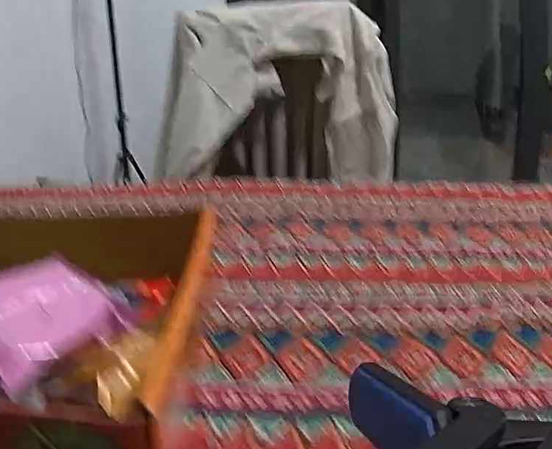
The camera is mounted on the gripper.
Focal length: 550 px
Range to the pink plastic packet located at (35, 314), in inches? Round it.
10 inches

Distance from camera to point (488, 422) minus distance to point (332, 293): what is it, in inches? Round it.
-13 inches

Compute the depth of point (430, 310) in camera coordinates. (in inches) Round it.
16 inches

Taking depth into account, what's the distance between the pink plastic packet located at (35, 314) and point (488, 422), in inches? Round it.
9 inches

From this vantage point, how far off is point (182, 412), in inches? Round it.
11 inches

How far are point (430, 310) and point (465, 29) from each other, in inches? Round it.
81 inches

